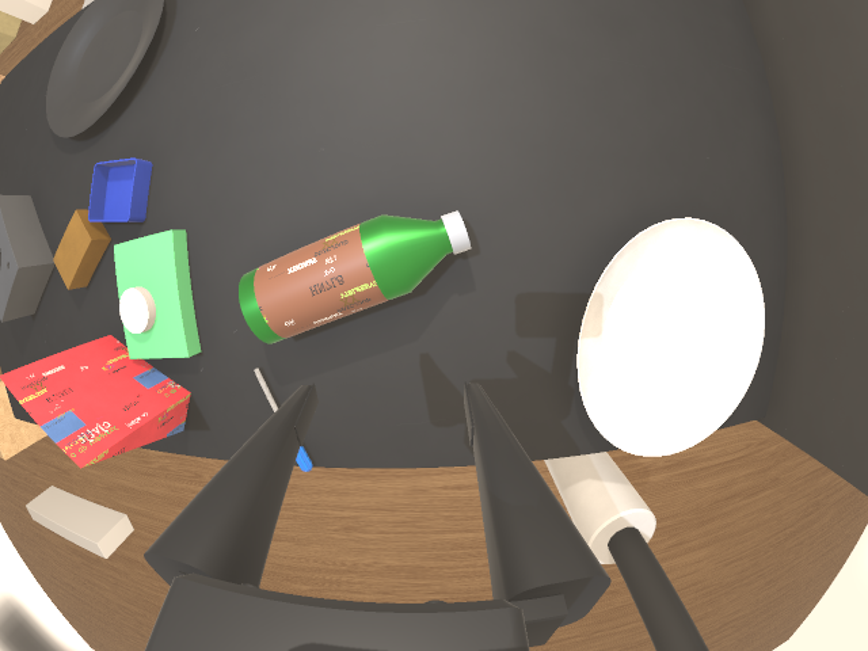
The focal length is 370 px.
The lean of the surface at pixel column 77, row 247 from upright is 89 degrees.
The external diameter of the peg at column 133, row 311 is 4.5 centimetres.
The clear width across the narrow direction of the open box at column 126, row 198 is 6.1 centimetres.
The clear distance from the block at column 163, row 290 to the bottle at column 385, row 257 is 8.6 centimetres.
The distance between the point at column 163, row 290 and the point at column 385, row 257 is 22.8 centimetres.
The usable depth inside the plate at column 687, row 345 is 2.3 centimetres.
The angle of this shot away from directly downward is 12 degrees.
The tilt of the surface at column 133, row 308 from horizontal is 0 degrees.
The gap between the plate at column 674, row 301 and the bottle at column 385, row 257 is 10.3 centimetres.
